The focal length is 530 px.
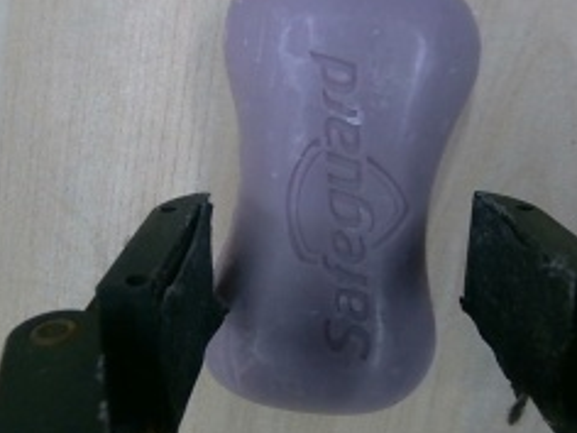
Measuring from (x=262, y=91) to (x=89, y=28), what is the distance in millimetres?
53

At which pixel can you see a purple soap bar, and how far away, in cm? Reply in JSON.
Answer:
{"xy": [343, 194], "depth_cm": 9.9}

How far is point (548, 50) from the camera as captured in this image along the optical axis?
12.4 cm

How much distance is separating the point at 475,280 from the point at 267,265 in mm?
39

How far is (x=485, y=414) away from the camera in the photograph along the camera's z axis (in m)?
0.14

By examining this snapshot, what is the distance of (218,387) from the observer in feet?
0.46

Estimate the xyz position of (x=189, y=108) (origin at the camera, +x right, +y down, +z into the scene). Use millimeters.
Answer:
(-24, -26, 127)

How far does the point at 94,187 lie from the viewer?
13.0 cm

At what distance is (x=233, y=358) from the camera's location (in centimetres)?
10.9

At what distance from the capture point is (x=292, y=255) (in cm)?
10.2

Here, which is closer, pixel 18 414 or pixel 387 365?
pixel 18 414

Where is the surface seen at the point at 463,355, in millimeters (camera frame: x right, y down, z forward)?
(45, 36, 137)

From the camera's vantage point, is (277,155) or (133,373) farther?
(277,155)

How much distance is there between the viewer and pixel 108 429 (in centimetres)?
5.3

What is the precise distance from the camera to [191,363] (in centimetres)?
8.1

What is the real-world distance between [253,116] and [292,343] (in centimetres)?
4.5

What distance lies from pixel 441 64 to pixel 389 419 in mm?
92

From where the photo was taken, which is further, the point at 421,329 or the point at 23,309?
the point at 23,309
